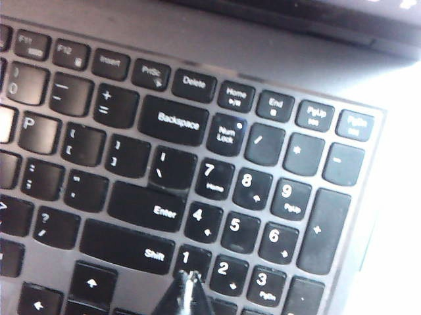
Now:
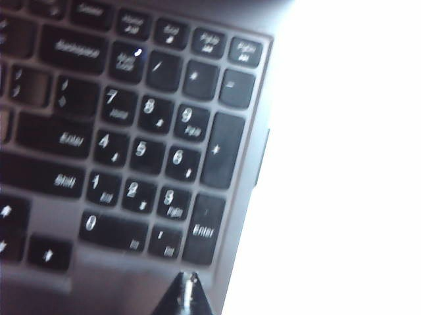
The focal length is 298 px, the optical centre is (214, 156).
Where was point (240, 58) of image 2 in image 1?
[349, 131]
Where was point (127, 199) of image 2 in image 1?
[216, 278]
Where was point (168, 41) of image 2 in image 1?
[271, 113]
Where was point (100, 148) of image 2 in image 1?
[192, 222]
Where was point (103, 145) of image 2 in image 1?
[196, 219]
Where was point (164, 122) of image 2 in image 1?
[260, 197]
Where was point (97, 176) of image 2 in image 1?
[187, 251]
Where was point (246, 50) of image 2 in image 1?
[356, 124]
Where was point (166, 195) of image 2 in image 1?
[258, 278]
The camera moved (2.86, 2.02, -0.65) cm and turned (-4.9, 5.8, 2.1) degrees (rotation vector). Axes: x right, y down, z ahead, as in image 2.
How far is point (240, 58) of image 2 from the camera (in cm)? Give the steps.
Match in image 1: (349, 131)
Lens distortion: small
With the camera's turn undone = (349, 131) rotated by (4.9, -5.8, -2.1) degrees = (314, 102)
Disparity in x = 314 - 240 = 74 px
Pixels from centre = 314 - 214 = 100 px
Depth = (focal length * move right - pixels from centre * move ahead) / disparity = (298 * 2.86 - 100 * (-0.65)) / 74 = (852.28 - (-65)) / 74 = 917.28 / 74 = 12.4 cm
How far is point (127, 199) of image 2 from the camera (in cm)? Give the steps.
Match in image 1: (216, 278)
Lens distortion: small
With the camera's turn undone = (216, 278) rotated by (4.9, -5.8, -2.1) degrees = (190, 250)
Disparity in x = 190 - 127 = 63 px
Pixels from centre = 190 - 214 = -24 px
Depth = (focal length * move right - pixels from centre * move ahead) / disparity = (298 * 2.86 - (-24) * (-0.65)) / 63 = (852.28 - 15.6) / 63 = 836.68 / 63 = 13.3 cm
